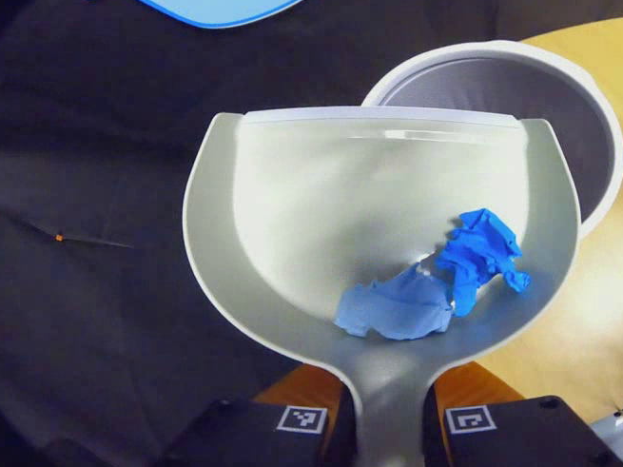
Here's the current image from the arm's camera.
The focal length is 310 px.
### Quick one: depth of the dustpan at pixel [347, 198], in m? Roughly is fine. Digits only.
0.15

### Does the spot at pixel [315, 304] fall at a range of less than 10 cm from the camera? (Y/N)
N

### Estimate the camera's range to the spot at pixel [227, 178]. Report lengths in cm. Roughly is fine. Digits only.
16

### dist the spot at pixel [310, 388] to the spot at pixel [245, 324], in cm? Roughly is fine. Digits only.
4

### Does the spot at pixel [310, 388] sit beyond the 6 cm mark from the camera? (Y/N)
Y

